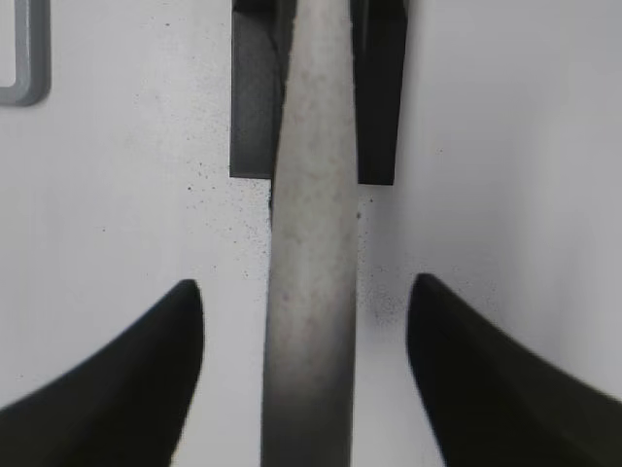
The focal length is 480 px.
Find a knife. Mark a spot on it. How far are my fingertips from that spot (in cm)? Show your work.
Where the fingertips would meet: pixel (308, 315), depth ≈ 12.1 cm
Knife: pixel (311, 244), depth ≈ 8.8 cm
Forward = object depth - fingertip depth = 8.8 - 12.1 = -3.3 cm
Right of the fingertips ≈ 0.1 cm
Down from the fingertips ≈ -2.0 cm
Straight-line distance = √(forward² + right² + down²) = √((-3.3)² + 0.1² + (-2.0)²) = 3.9 cm
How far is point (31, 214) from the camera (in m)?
0.23
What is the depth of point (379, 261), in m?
0.24
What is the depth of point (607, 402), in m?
0.07
